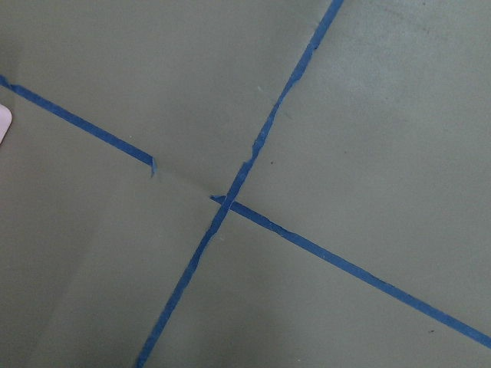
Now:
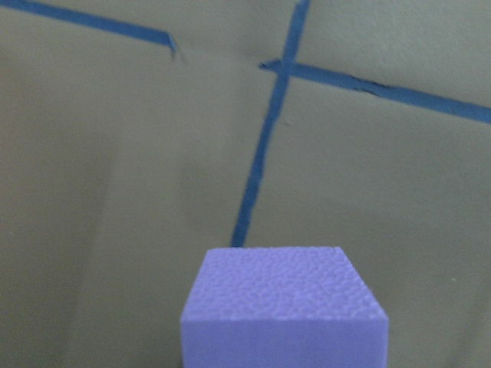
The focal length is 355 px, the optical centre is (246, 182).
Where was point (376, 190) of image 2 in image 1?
[267, 296]
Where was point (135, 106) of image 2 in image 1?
[119, 202]
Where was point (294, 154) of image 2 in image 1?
[221, 261]
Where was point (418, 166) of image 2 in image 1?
[296, 287]
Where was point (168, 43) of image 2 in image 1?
[151, 164]
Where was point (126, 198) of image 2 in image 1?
[101, 263]
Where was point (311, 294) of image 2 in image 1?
out of view
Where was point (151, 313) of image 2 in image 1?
[103, 344]
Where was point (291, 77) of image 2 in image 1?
[229, 210]
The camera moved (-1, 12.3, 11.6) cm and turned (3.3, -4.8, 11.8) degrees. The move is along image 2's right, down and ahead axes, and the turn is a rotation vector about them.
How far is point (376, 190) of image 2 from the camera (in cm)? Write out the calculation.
Match in image 1: (267, 296)
Lens distortion: small
Corrected for the turn = (267, 296) rotated by (-3.3, 4.8, -11.8) degrees = (323, 310)
Shift in y = 310 - 190 = 120 px
Pixels from centre = 310 - 182 = 128 px
Depth = (focal length × move down - pixels from centre × move ahead) / shift = (355 × 12.3 - 128 × 11.6) / 120 = (4366.5 - 1484.8) / 120 = 2881.7 / 120 = 24.0 cm
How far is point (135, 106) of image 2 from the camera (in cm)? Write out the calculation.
Match in image 1: (119, 202)
Lens distortion: small
Corrected for the turn = (119, 202) rotated by (-3.3, 4.8, -11.8) degrees = (159, 244)
Shift in y = 244 - 106 = 138 px
Pixels from centre = 244 - 182 = 62 px
Depth = (focal length × move down - pixels from centre × move ahead) / shift = (355 × 12.3 - 62 × 11.6) / 138 = (4366.5 - 719.2) / 138 = 3647.3 / 138 = 26.4 cm
